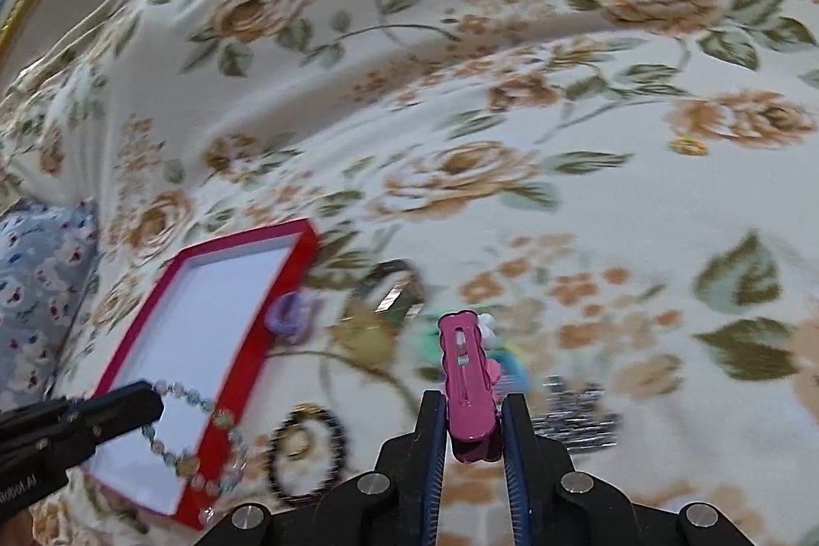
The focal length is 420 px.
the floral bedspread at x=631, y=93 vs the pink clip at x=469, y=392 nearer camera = the pink clip
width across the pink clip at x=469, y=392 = 1.4cm
